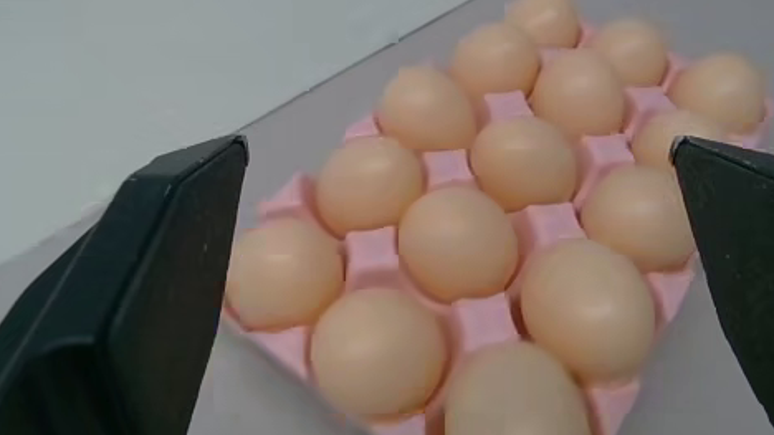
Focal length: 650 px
the egg at (x=377, y=346) depth (from camera) (centimetres): 17.8
width (the egg at (x=377, y=346)) (centimetres): 4.0
